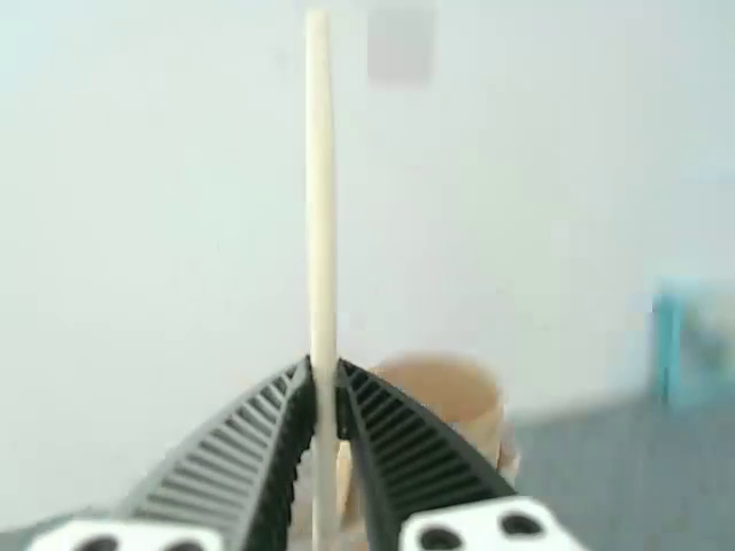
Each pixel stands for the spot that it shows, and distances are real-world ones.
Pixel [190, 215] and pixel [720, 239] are 552 mm apart.
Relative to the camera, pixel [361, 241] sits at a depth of 471 mm.
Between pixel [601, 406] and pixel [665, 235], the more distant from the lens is pixel [665, 235].
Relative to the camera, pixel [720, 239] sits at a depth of 570 mm.
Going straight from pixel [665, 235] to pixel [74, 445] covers 623 mm.
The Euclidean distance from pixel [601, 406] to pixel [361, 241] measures 264 mm.
